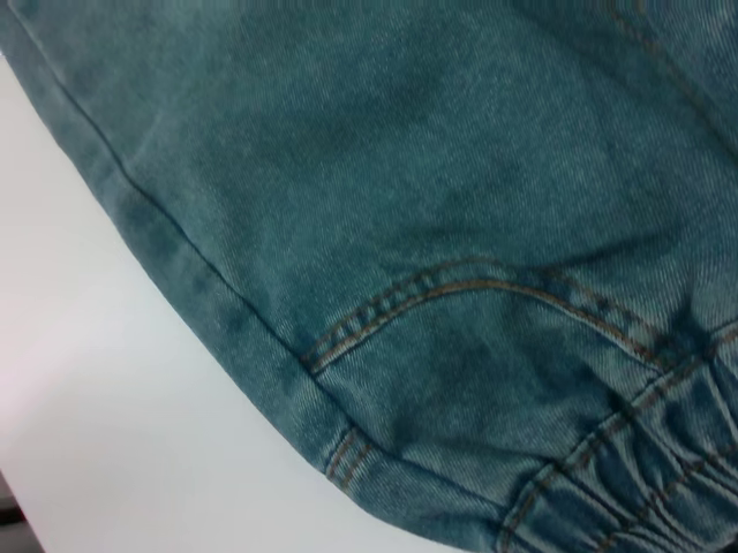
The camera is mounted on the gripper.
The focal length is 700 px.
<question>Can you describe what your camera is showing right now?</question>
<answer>I see a close-up of a blue denim garment with brown stitching and a gathered elastic band, lying on a plain white surface.</answer>
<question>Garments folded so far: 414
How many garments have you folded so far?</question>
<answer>I have folded 414 garments so far.</answer>
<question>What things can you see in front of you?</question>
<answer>I can see a denim garment, a white surface and a small dark patch at the lower left edge.</answer>
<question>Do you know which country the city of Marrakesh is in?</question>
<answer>Morocco</answer>
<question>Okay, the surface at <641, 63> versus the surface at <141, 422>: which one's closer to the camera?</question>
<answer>the surface at <641, 63></answer>
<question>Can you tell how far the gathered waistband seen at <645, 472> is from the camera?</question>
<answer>195 mm</answer>
